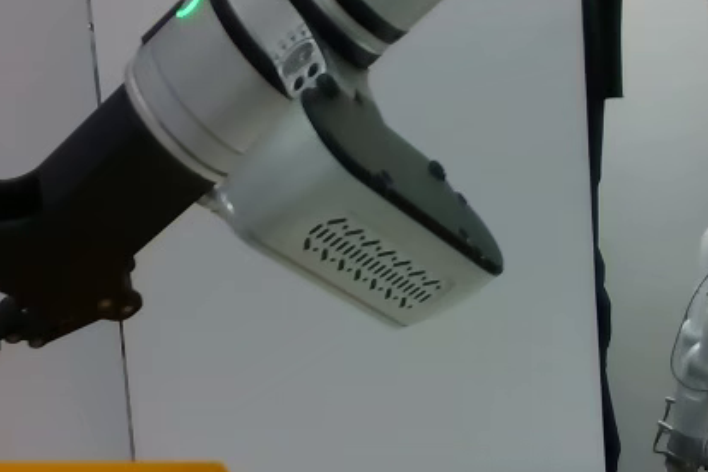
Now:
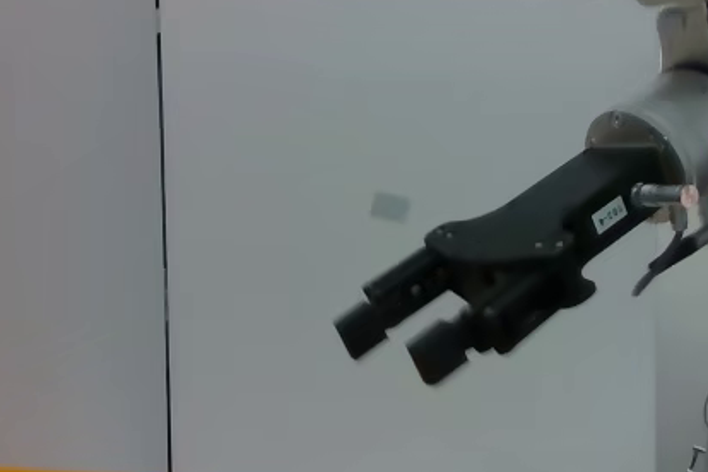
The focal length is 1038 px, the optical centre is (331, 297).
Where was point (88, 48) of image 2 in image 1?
[16, 42]
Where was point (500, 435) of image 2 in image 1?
[451, 397]
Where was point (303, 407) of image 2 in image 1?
[259, 384]
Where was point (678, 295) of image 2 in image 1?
[643, 249]
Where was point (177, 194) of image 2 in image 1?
hidden
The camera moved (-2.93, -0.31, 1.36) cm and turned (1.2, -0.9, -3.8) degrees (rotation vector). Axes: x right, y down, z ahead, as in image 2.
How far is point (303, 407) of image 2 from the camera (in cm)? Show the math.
Match in image 1: (259, 384)
Lens distortion: small
Corrected for the turn = (259, 384) rotated by (-1.2, 0.9, 3.8) degrees = (269, 401)
Shift in x = 269 − 303 = -34 px
Pixels from centre = 269 − 331 = -62 px
Depth = (focal length × move right − pixels from centre × move ahead) ÷ shift = (1038 × (-2.93) − (-62) × 1.36) ÷ (-34) = (-3041.34 − (-84.32)) ÷ (-34) = -2957.02 ÷ (-34) = 87.0 cm
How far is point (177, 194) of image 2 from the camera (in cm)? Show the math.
Match in image 1: hidden, so can't triangulate
Depth ≈ 88.8 cm
